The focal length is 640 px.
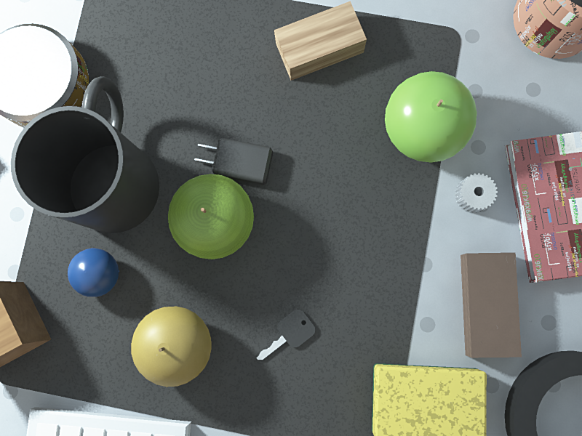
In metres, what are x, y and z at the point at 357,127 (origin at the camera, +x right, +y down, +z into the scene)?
(0.057, -0.078, 0.549)

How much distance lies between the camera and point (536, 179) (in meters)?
0.523

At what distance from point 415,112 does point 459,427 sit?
0.803 feet

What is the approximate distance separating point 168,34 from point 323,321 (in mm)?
286

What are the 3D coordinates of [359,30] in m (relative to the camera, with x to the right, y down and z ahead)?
(0.057, -0.156, 0.530)

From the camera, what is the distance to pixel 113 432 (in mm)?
507

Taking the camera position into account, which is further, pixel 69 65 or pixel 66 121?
pixel 69 65

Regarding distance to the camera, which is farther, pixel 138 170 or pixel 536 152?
pixel 536 152

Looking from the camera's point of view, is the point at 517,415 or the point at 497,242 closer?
the point at 517,415

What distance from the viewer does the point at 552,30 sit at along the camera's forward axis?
1.650ft

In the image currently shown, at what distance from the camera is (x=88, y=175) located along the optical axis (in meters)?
0.547

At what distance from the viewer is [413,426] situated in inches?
19.37

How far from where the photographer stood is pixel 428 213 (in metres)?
0.538

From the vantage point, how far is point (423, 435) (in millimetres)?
491

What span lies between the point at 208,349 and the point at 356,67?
0.269 m

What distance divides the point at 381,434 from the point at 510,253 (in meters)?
0.176

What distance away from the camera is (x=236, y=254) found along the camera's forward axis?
53.9cm
